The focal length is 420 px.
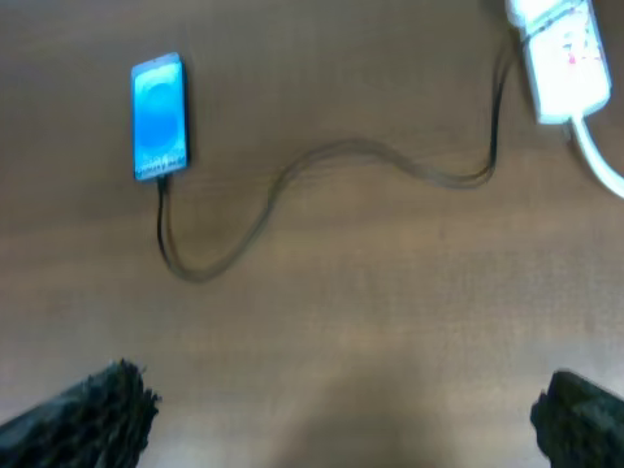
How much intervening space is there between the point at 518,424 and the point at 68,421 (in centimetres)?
37.0

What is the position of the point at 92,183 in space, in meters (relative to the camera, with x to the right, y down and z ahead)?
(-0.276, -0.063, 0.558)

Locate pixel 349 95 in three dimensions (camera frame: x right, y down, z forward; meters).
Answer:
(0.044, -0.159, 0.483)

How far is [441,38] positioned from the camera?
1.540ft

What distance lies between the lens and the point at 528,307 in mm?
366

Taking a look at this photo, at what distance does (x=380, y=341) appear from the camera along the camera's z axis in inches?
15.65

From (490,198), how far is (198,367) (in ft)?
1.124

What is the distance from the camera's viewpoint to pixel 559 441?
0.276 feet

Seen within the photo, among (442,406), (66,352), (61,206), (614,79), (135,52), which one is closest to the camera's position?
(442,406)

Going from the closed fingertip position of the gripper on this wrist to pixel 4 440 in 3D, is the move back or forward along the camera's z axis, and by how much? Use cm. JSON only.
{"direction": "back", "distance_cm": 3.0}

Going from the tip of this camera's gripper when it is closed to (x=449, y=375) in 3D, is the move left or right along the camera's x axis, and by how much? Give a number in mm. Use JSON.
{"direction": "right", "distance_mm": 116}

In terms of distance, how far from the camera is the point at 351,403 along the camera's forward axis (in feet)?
1.279

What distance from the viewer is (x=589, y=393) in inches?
2.92

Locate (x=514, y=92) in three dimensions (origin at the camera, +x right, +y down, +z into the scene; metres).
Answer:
(0.213, -0.148, 0.425)

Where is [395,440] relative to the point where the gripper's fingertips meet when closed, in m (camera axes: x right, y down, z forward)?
(0.067, 0.149, 0.275)

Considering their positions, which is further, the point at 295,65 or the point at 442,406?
the point at 295,65

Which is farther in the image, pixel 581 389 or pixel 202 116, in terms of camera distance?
pixel 202 116

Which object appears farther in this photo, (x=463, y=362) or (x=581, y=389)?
(x=463, y=362)

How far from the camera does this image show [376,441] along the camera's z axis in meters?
0.374

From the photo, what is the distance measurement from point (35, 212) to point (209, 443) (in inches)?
14.91

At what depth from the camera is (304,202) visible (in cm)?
46.2

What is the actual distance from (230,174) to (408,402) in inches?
12.29

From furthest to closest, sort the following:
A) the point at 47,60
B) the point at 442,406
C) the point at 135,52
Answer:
the point at 47,60
the point at 135,52
the point at 442,406

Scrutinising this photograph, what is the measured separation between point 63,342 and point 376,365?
14.18 inches

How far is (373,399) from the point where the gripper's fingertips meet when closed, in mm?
317

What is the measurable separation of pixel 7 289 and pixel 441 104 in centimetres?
56.5

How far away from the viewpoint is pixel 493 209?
0.399 meters
